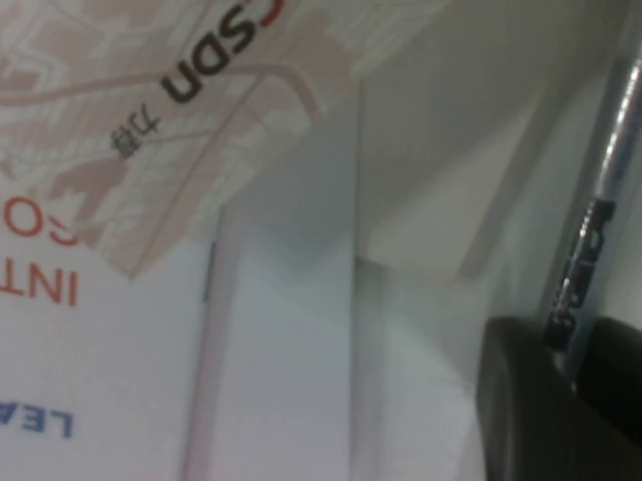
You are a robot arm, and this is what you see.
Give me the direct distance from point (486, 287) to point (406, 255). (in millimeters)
17 millimeters
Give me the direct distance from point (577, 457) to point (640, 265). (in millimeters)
59 millimeters
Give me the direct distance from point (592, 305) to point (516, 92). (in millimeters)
41 millimeters
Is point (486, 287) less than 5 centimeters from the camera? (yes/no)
No
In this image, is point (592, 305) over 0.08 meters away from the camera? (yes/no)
Yes
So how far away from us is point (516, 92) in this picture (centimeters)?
10.5 centimeters
